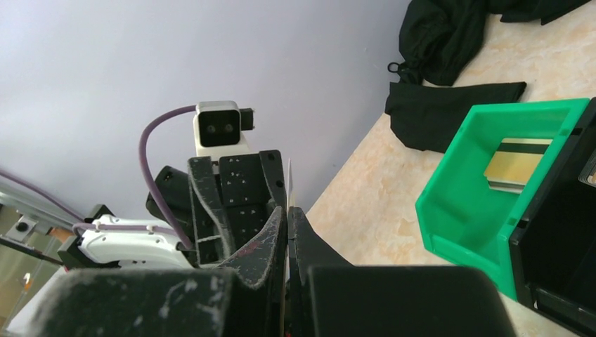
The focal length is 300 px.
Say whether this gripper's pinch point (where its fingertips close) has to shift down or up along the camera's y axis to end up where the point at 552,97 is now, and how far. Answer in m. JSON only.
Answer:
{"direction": "up", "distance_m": 0.111}

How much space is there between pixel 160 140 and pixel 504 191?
70.2 cm

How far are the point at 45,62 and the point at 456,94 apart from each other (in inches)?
32.49

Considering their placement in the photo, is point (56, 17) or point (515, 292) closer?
point (515, 292)

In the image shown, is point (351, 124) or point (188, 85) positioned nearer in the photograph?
point (188, 85)

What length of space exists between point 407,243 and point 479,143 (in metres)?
0.176

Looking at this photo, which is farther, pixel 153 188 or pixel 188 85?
pixel 188 85

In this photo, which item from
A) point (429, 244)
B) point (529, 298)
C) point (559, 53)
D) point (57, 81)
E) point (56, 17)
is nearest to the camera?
point (529, 298)

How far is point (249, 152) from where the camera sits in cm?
32.2

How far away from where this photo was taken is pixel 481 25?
1.794 feet

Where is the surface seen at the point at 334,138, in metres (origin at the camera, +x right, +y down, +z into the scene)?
(0.095, -0.084, 0.799)

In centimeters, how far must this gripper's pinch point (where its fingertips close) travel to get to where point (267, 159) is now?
15.5

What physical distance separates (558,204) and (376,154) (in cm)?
42.6

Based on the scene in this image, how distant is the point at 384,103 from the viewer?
30.78 inches

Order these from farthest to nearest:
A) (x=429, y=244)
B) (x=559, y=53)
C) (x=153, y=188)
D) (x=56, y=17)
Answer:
(x=56, y=17), (x=559, y=53), (x=429, y=244), (x=153, y=188)

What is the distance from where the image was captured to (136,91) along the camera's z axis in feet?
2.268

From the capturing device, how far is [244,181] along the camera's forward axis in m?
0.286

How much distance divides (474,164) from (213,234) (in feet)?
1.012

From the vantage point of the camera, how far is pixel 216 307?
0.103ft

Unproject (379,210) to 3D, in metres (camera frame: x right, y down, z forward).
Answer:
(0.149, 0.072, 0.553)

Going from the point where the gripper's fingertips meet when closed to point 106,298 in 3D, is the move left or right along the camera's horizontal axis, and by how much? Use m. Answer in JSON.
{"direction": "left", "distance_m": 0.016}

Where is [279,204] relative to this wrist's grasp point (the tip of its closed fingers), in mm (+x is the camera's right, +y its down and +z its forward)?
(-12, 9, 117)

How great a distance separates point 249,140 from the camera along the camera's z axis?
0.771 meters

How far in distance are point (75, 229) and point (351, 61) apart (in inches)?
25.62

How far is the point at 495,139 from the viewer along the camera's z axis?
363 mm

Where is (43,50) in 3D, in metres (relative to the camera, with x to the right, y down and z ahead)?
(-0.536, -0.254, 0.633)

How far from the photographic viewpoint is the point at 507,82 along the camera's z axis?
0.430m
